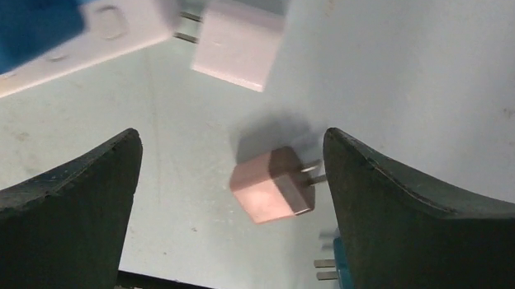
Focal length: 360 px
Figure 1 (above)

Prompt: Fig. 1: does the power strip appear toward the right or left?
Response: Left

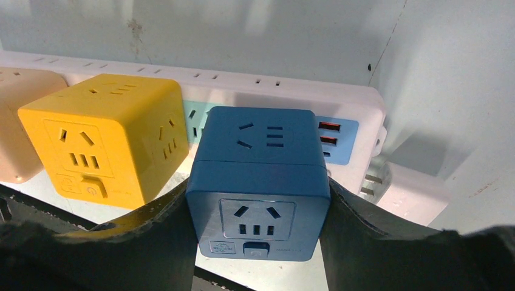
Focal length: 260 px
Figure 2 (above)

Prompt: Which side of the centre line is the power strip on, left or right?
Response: Right

